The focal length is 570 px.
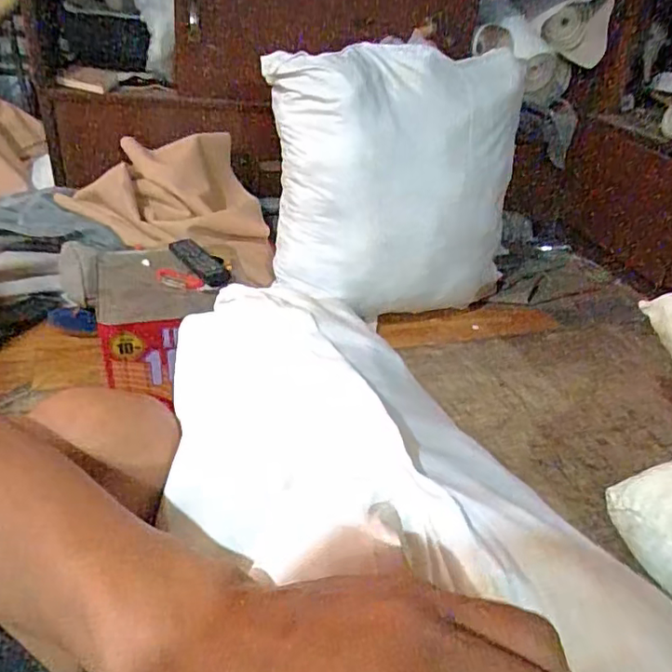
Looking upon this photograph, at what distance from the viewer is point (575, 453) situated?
996 millimetres

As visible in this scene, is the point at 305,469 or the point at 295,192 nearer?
the point at 305,469

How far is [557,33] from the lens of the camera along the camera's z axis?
4.501ft

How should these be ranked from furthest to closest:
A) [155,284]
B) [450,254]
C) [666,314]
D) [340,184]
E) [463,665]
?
[450,254], [340,184], [155,284], [666,314], [463,665]

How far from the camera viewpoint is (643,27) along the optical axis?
138.6cm

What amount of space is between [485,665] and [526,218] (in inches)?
65.82

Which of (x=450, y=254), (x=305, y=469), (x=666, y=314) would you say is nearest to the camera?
(x=305, y=469)

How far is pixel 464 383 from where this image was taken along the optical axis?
3.679 feet

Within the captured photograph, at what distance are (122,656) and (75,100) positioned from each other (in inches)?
61.30

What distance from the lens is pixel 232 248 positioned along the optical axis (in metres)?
1.203

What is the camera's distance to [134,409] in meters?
0.362

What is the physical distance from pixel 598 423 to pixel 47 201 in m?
1.223

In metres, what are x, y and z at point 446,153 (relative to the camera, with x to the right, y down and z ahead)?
(0.216, -0.359, 1.112)

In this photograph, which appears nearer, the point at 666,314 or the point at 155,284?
the point at 666,314

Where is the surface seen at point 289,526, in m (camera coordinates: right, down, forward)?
(-0.025, 0.103, 0.308)

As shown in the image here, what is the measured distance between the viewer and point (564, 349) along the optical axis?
126.5 centimetres

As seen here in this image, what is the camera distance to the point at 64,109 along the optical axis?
149.5 cm

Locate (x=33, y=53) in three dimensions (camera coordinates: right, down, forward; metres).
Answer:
(-0.837, -0.783, 1.570)

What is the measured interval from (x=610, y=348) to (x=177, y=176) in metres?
1.047

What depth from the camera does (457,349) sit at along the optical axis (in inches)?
48.24

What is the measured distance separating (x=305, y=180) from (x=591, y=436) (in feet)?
2.341

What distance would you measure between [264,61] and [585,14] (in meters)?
0.837

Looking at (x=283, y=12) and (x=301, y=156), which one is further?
(x=301, y=156)
